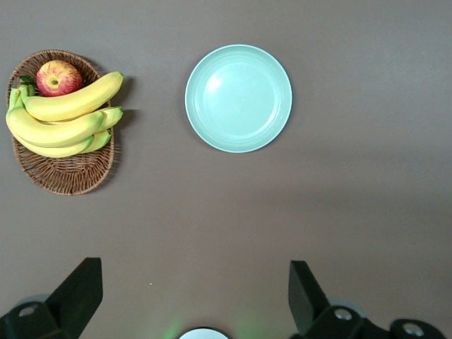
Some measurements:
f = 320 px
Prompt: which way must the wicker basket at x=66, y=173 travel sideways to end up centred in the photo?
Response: Right.

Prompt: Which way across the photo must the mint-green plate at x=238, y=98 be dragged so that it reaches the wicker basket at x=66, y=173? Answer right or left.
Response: Left.

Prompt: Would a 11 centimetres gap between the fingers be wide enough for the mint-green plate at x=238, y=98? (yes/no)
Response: No.

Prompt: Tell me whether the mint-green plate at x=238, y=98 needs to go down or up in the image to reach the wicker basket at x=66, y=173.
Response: Down.

